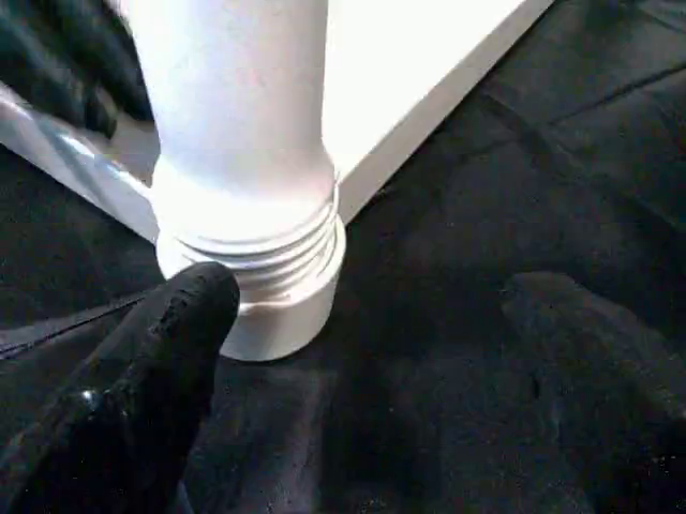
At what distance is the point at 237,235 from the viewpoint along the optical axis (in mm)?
107

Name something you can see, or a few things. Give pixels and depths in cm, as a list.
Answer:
- threaded collar [263,262]: 11.0 cm

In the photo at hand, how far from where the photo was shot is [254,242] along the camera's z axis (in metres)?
0.11

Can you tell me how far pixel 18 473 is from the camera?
0.05m

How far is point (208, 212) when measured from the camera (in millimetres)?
107
